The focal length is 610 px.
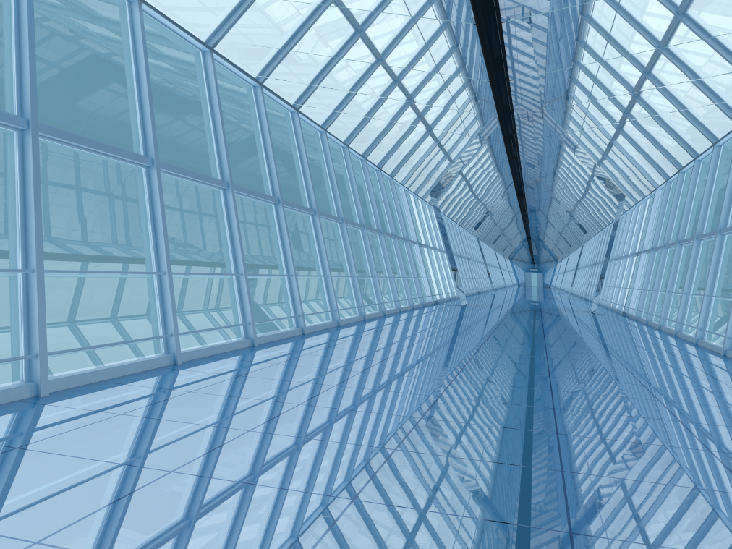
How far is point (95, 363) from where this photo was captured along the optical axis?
42601 mm

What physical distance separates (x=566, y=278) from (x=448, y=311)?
43302 millimetres

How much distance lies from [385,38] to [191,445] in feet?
15.7

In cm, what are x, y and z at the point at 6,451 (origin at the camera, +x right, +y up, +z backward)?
(-203, -95, -391)

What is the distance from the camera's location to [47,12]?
47.0 metres

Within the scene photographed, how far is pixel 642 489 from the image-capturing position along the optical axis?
3.89m

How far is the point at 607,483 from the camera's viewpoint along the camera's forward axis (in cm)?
396

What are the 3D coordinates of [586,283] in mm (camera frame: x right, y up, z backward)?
(14301, -451, -41873)

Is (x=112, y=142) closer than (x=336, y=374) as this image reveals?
No

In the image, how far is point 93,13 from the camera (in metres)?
46.3

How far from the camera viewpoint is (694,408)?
6366 mm

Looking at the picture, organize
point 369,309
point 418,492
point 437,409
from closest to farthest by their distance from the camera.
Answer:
point 418,492
point 437,409
point 369,309

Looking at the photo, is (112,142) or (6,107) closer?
(112,142)

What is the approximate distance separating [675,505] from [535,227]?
96.7 ft

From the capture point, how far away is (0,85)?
47.5 metres

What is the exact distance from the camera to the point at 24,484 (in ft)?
11.2

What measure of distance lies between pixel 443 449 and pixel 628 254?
21048 millimetres

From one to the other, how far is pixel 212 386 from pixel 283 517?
3.12m

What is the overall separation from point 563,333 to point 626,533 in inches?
443

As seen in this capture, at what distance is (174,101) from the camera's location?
137 ft

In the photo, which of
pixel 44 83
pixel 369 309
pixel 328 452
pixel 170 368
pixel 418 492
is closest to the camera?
pixel 418 492

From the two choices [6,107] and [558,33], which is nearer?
[558,33]

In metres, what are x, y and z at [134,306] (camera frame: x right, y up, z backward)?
(-14.48, -1.82, -40.65)
